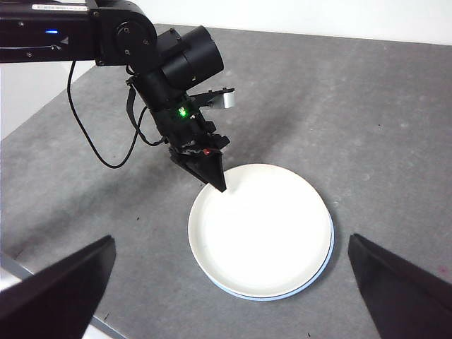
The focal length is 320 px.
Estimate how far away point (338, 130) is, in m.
0.589
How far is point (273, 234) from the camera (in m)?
0.473
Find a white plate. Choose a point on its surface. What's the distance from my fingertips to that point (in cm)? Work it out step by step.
Where the fingertips would meet: pixel (234, 244), depth ≈ 12.3 cm
White plate: pixel (261, 236), depth ≈ 47.4 cm
Ahead = object depth - fingertip depth = 47.4 - 12.3 = 35.1 cm
Right of the fingertips ≈ 4.4 cm
Down from the fingertips ≈ 7.1 cm
Straight-line distance = √(ahead² + right² + down²) = √(35.1² + 4.4² + 7.1²) = 36.1 cm
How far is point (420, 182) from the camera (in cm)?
48.7
